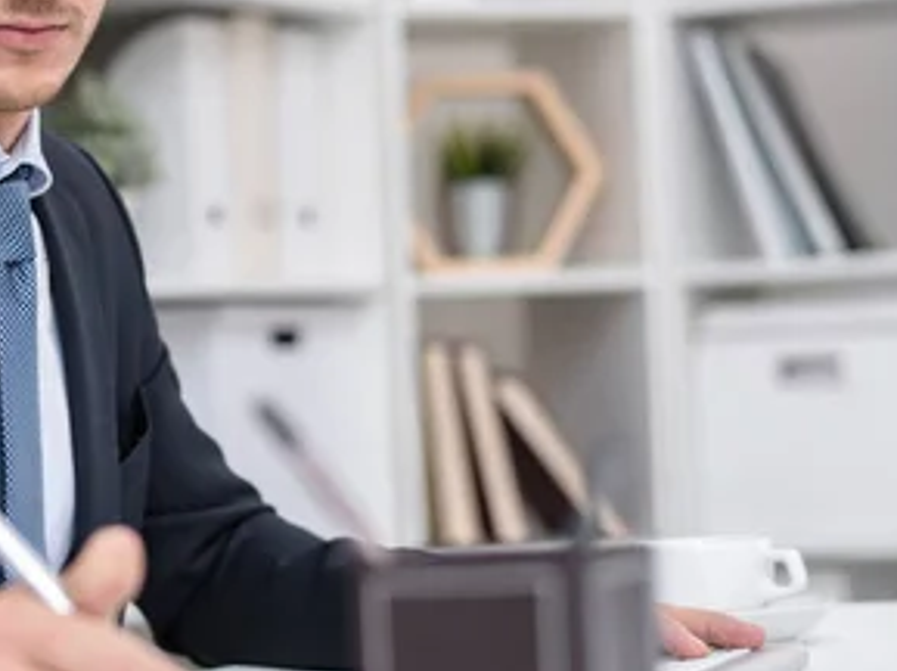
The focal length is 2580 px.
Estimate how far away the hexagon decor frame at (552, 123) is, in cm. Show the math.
Endpoints: (506, 68), (506, 268)
Physical size ≈ 27.7 cm
Size in pixels = 268 - 68 = 200 px
Depth = focal length · physical size / size in pixels = 2580 · 27.7 / 200 = 357.3 cm
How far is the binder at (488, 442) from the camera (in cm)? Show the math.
Endpoints: (466, 343), (513, 543)
Physical size ≈ 27.7 cm
Size in pixels = √((513 - 466)² + (543 - 343)²) = 205 px
Depth = focal length · physical size / size in pixels = 2580 · 27.7 / 205 = 348.6 cm
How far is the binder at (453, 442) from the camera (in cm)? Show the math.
Endpoints: (427, 343), (461, 546)
Physical size ≈ 27.9 cm
Size in pixels = √((461 - 427)² + (546 - 343)²) = 206 px
Depth = focal length · physical size / size in pixels = 2580 · 27.9 / 206 = 349.4 cm
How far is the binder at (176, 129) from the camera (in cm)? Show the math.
Endpoints: (168, 20), (175, 280)
Physical size ≈ 32.3 cm
Size in pixels = √((175 - 168)² + (280 - 20)²) = 260 px
Depth = focal length · physical size / size in pixels = 2580 · 32.3 / 260 = 320.5 cm
